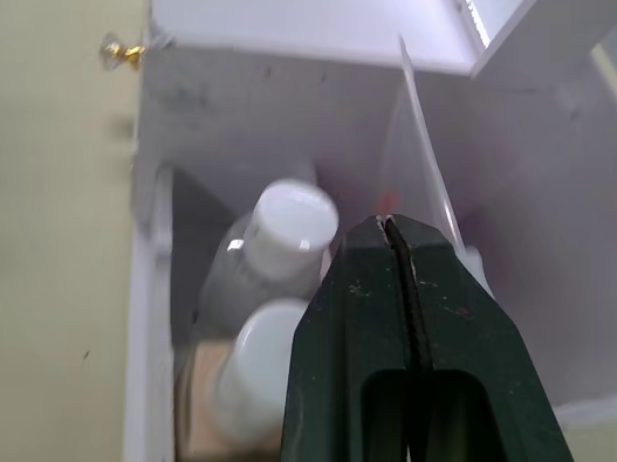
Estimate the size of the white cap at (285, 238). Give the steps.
Real span: about 2.8 cm
Endpoints: (267, 276), (312, 186)
Span in pixels = sqrt((312 - 267)^2 + (276 - 186)^2) = 101 px
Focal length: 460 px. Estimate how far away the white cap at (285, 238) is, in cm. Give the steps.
Distance from the camera = focal length * real span / span in pixels = 460 * 2.8 / 101 = 12.8 cm
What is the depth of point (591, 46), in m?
0.160
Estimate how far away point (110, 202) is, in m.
0.222
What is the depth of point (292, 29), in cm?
15.1
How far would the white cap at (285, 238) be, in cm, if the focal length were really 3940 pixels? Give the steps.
Distance from the camera = focal length * real span / span in pixels = 3940 * 2.8 / 101 = 109.2 cm
